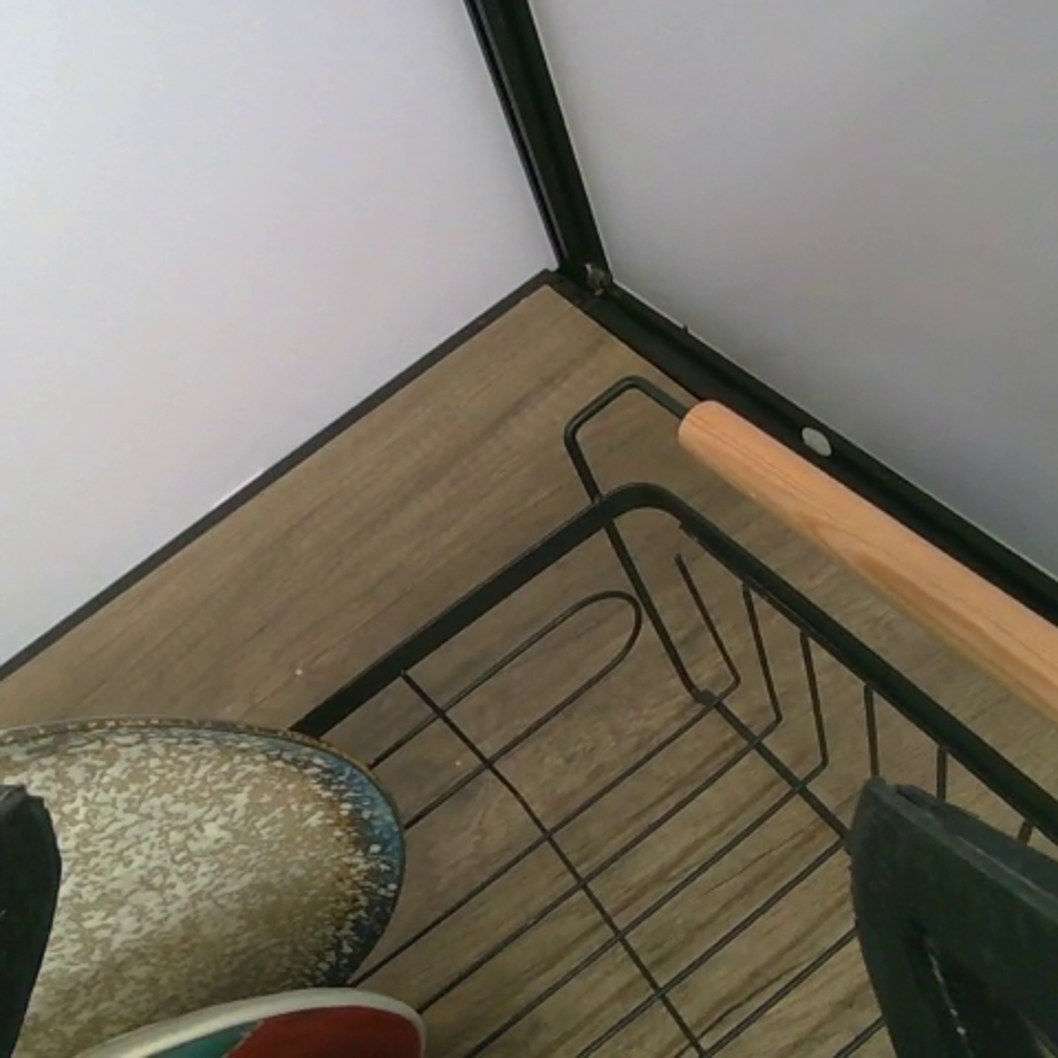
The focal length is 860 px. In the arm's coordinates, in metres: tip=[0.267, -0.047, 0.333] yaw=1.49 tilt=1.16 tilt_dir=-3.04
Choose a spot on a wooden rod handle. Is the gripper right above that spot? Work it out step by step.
Wooden rod handle: pixel (904, 578)
Spot straight below the gripper: below the image
Offset right in the image: about 0.075 m
Offset up in the image: about 0.097 m
Image right, in the arm's axes = (cos(yaw), sin(yaw)) = (cos(1.49), sin(1.49)) = (0.081, 0.997)
Image up, in the arm's axes = (-sin(yaw), cos(yaw)) = (-0.997, 0.081)
Move = offset right * image right + offset up * image up = 0.075 * (0.081, 0.997) + 0.097 * (-0.997, 0.081) = (-0.091, 0.083) m
Target = tip + move = (0.267, -0.047) + (-0.091, 0.083) = (0.176, 0.036) m
Distance to move = sqrt((-0.091)^2 + 0.083^2) = 0.123 m
Lined up (within 0.02 m)? 0.123 >= 0.02, so no
